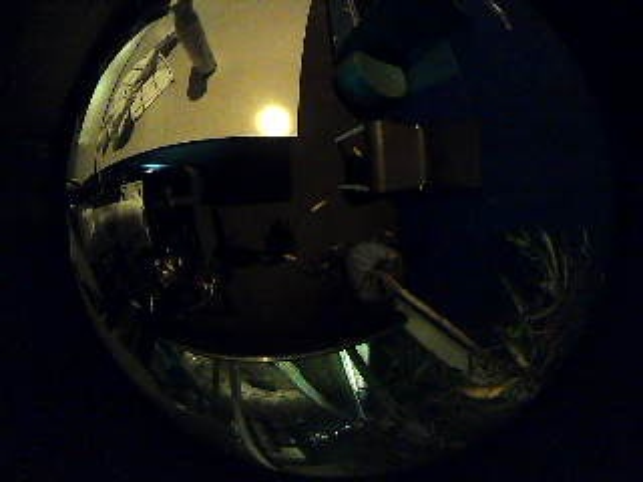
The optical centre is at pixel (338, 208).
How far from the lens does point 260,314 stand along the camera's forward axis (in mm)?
1127

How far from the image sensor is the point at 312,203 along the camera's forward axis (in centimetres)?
120.6

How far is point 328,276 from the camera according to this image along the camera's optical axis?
1363 millimetres

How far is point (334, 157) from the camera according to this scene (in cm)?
122.8

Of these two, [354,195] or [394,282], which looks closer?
[394,282]

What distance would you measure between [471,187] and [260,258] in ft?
5.447

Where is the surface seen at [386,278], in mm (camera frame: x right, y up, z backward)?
(358, -585, -1068)

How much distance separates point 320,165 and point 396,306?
7.218 feet

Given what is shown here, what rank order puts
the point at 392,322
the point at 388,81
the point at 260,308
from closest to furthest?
the point at 388,81
the point at 260,308
the point at 392,322

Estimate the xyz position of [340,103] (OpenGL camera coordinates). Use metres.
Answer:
(-0.001, 0.869, -1.173)

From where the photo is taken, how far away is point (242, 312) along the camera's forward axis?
1.048 meters

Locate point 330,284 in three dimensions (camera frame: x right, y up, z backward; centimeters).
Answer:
(-10.1, -80.9, -138.6)

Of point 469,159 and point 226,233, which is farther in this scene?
point 226,233

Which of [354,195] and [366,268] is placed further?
[354,195]

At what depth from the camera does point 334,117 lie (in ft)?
3.852

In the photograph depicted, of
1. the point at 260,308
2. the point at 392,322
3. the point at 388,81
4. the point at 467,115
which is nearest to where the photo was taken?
the point at 467,115

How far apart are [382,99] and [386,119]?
0.409 meters

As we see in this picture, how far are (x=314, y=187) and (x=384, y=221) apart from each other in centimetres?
82.7

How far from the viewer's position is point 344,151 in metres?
1.255

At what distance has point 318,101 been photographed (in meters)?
1.098

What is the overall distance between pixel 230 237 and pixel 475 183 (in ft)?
5.664

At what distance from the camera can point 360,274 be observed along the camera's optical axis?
103.2 centimetres

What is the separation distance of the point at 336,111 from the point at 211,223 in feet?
4.198
